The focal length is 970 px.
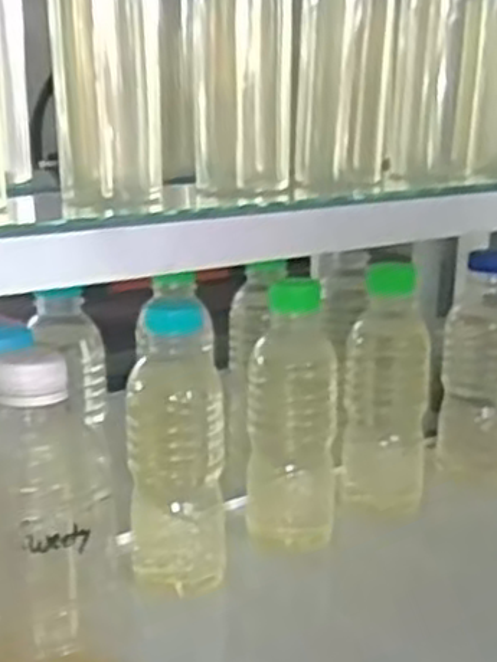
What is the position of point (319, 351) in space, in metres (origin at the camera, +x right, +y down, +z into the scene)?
(0.043, 0.013, 0.592)

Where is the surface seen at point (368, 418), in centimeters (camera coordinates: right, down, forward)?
(7.8, 5.7, 63.1)

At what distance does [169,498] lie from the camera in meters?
0.551

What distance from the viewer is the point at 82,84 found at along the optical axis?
472mm

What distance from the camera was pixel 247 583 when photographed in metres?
0.634

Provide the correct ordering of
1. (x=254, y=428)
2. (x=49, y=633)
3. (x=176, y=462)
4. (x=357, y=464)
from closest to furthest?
(x=49, y=633), (x=176, y=462), (x=254, y=428), (x=357, y=464)

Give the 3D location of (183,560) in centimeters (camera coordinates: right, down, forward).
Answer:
(-3.8, 13.5, 55.5)

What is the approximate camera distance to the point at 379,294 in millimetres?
641

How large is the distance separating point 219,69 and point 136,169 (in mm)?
79

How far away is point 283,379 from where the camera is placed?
59.6cm

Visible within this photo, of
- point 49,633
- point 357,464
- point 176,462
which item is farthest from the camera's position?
point 357,464

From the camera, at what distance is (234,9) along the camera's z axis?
0.519m

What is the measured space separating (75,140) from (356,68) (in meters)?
0.173

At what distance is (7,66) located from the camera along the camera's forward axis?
559 mm

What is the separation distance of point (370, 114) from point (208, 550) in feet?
0.874

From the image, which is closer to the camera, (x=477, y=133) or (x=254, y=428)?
(x=254, y=428)

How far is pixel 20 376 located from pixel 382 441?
0.336 metres

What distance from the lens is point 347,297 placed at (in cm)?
77.7

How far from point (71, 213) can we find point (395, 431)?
28.7cm

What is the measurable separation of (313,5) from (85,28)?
0.142m

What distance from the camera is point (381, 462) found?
2.184 feet

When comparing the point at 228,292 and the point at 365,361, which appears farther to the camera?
the point at 228,292

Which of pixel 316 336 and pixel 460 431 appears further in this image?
pixel 460 431
